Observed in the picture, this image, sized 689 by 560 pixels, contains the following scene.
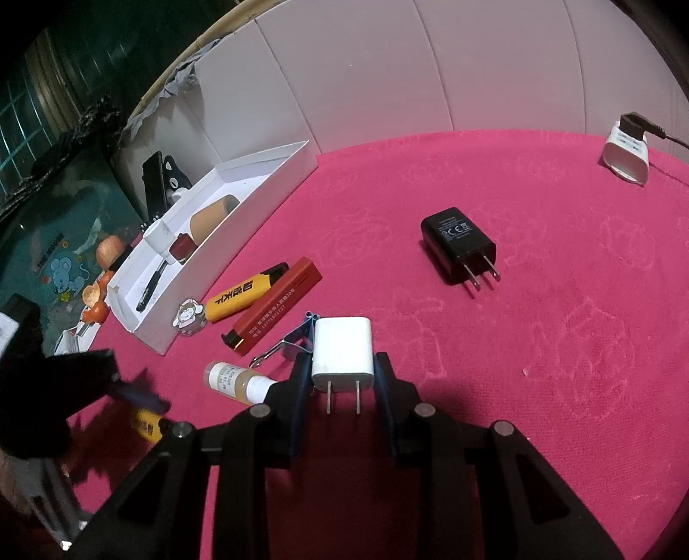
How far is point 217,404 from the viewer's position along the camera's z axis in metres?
0.149

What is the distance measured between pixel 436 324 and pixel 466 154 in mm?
200

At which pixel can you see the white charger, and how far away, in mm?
[342,353], 113 mm

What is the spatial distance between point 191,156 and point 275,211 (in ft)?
1.033

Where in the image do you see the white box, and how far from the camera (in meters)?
[245,200], 0.242 meters

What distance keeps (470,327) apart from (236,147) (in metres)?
0.449

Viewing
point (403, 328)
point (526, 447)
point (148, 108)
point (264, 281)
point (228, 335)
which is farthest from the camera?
point (148, 108)

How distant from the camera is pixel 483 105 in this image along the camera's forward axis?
228 millimetres

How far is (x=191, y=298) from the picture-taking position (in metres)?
0.207

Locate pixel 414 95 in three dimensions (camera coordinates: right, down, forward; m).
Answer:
(0.088, -0.238, 0.251)

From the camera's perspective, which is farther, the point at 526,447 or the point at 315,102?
the point at 315,102

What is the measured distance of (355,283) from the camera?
6.69 inches

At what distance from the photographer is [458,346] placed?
118mm

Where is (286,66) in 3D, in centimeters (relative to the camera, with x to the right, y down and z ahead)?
(-7.5, -30.0, 25.6)

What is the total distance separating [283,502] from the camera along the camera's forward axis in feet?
0.318

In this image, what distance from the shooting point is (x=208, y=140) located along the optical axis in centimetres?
38.1

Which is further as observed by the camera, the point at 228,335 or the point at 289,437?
the point at 228,335

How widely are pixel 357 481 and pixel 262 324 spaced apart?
112mm

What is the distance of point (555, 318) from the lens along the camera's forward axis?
0.335 ft
